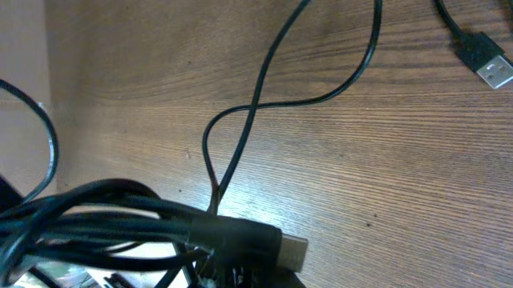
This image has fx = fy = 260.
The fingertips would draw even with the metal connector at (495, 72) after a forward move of 7.2 centimeters.
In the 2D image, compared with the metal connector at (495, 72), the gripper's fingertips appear lower.
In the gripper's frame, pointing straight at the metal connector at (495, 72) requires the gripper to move up.
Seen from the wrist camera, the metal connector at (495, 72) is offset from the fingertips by 13.0 centimeters to the right.
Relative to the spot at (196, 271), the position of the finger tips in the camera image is higher.
